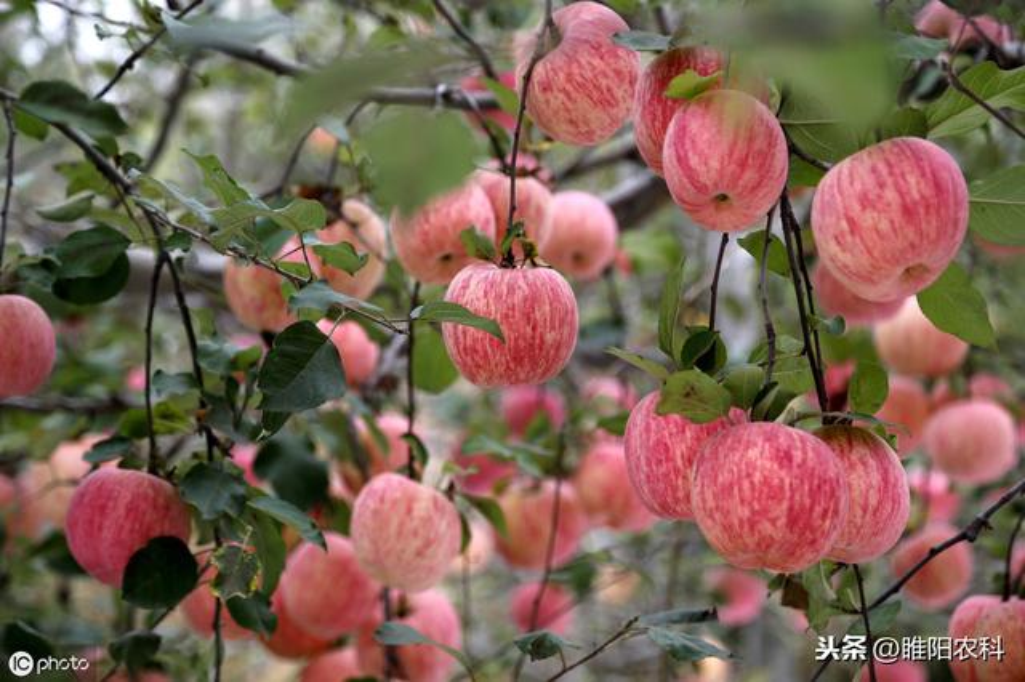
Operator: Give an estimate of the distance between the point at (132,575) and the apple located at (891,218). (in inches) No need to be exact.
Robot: 20 in
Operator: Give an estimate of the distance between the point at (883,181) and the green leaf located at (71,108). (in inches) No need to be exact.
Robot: 19 in
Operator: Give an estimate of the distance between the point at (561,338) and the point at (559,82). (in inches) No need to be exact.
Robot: 6 in
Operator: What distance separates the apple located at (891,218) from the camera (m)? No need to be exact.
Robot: 0.77 m
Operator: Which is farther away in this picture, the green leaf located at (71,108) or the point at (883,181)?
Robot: the green leaf located at (71,108)
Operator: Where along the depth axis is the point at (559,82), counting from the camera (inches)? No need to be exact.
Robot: 35 in
